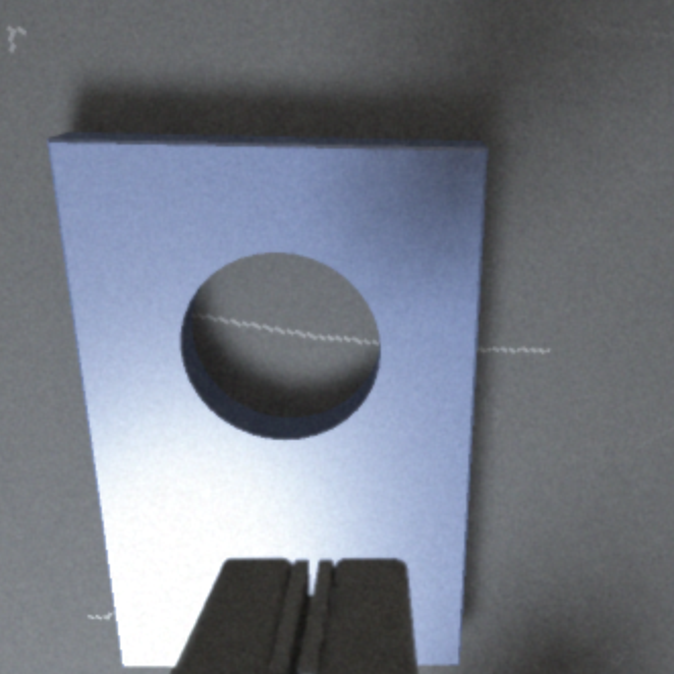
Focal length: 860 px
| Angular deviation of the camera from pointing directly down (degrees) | 19 |
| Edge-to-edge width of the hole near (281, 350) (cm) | 3.3 |
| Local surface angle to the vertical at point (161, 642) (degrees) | 90 |
